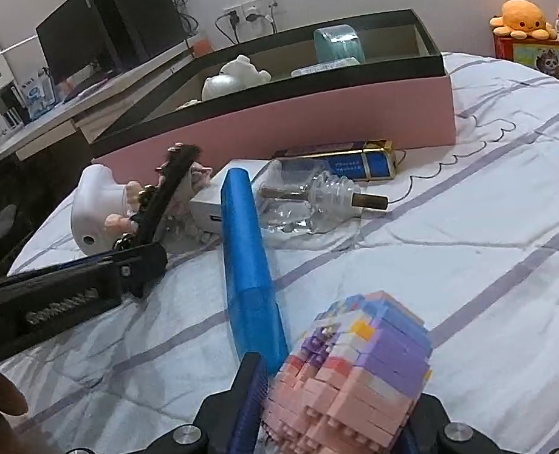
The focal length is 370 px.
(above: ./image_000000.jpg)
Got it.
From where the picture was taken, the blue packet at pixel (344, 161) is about 21.5 centimeters away.
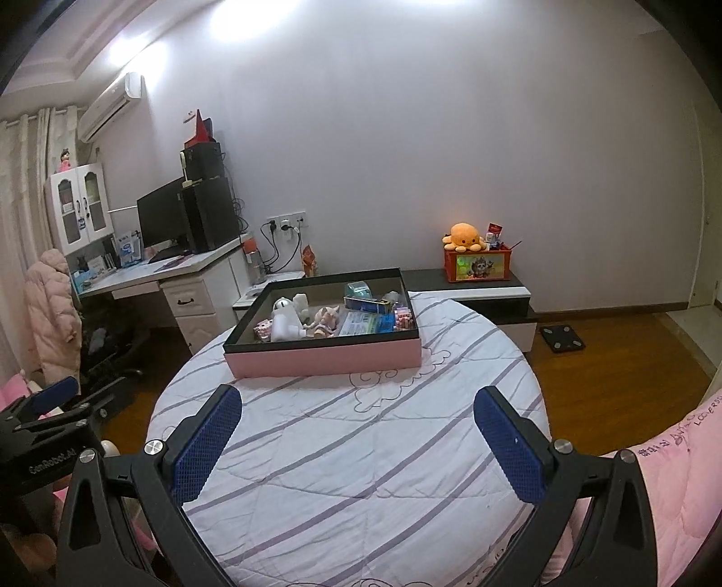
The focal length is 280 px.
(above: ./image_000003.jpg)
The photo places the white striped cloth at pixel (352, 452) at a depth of 26.4 centimeters.
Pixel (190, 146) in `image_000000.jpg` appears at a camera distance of 21.4 centimeters.
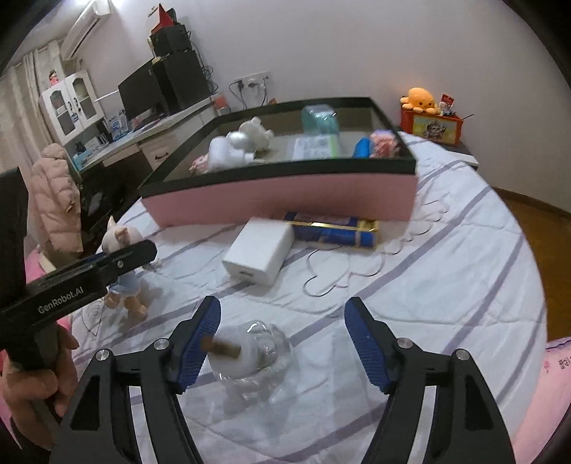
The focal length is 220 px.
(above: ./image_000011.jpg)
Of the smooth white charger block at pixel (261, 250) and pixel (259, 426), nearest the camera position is pixel (259, 426).
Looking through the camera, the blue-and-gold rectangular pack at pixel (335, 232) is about 16.5 centimeters away.
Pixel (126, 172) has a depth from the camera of 177.8 centimeters.
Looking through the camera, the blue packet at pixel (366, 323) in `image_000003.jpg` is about 42.5 centimeters away.
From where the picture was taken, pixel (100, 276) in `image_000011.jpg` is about 9.5 centimeters away.
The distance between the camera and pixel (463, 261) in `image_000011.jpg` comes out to 12.9 centimeters.
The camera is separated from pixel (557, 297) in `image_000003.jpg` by 147.4 centimeters.
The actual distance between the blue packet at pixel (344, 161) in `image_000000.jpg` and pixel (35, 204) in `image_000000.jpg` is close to 200.8 centimeters.
